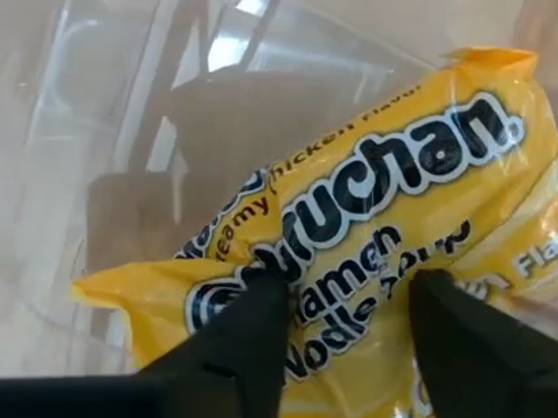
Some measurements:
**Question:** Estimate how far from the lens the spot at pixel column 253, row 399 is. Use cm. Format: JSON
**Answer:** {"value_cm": 6.7}

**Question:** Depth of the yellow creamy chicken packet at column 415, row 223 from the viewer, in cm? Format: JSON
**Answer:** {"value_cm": 8.9}

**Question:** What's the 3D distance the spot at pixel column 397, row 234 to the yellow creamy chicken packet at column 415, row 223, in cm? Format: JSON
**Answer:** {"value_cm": 0.4}

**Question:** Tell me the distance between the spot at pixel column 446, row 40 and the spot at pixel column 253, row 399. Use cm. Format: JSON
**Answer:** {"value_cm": 9.0}

